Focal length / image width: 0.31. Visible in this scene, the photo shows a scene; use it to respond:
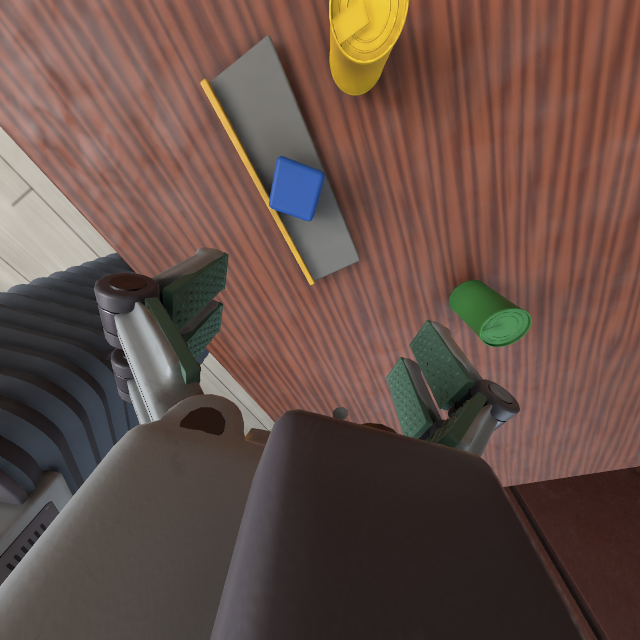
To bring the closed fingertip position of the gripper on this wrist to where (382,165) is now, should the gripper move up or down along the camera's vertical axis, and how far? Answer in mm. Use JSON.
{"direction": "up", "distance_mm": 188}

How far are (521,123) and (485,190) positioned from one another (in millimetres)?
65

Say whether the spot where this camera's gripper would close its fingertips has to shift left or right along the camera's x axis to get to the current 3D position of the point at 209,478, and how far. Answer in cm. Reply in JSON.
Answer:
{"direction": "left", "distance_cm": 1.8}

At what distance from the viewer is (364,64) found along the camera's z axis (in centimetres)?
17.7

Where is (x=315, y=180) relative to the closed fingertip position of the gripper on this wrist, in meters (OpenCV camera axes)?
(-0.004, -0.144, 0.096)

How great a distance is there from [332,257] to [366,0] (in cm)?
21.2

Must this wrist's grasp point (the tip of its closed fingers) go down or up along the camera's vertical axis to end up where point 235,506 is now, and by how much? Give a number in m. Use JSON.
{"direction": "down", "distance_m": 0.026}

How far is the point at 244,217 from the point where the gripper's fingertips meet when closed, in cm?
24.7

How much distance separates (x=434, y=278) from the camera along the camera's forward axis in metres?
0.345

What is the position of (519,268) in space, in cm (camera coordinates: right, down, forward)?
(29.0, -7.5, 33.2)

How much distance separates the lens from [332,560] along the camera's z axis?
0.018 metres

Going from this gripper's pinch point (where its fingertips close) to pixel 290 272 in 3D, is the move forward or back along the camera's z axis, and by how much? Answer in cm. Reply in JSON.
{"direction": "forward", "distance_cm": 21.2}

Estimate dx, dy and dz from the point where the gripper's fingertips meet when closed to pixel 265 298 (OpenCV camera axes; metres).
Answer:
(-0.089, -0.038, 0.237)

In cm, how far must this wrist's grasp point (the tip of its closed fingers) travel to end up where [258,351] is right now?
32.3

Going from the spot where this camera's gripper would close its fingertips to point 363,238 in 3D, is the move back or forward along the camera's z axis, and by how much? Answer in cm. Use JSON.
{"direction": "forward", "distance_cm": 18.2}

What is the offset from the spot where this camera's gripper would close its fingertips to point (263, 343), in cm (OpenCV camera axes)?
(-10.4, 4.1, 28.6)

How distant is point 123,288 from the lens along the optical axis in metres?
0.069

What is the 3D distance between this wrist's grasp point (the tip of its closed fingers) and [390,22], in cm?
22.8

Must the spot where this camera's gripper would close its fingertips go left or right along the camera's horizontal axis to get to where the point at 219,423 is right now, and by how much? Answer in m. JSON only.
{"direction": "left", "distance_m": 0.020}

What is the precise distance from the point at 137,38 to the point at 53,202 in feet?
4.361
